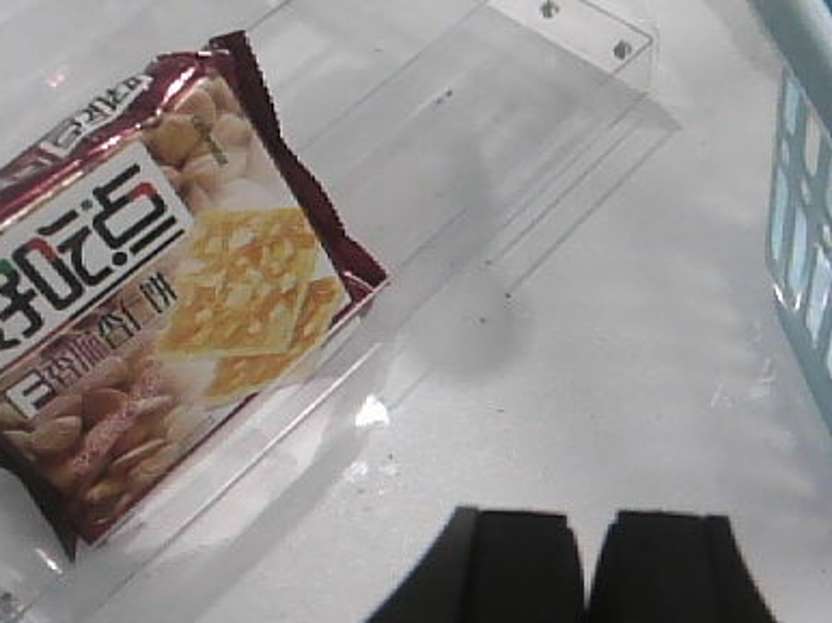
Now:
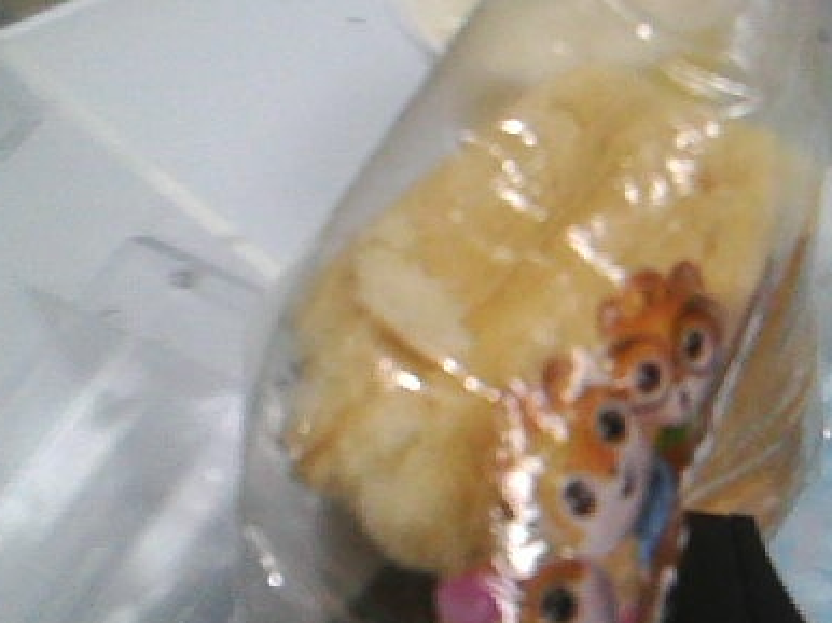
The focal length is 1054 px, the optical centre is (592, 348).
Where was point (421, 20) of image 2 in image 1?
out of view
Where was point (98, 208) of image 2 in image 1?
out of view
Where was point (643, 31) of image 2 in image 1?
out of view
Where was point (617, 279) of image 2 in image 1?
out of view
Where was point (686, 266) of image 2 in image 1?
out of view
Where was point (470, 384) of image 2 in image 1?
out of view
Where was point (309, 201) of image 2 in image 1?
out of view
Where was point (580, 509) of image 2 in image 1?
out of view
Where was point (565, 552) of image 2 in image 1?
out of view
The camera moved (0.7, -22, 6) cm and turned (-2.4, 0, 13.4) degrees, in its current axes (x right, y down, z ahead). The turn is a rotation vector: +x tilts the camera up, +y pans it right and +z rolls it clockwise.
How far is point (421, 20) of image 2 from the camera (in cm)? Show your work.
Match in image 1: out of view, so can't triangulate
Estimated depth ≈ 34.7 cm
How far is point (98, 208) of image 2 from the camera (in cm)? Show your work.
Match in image 1: out of view, so can't triangulate
Estimated depth ≈ 55.3 cm
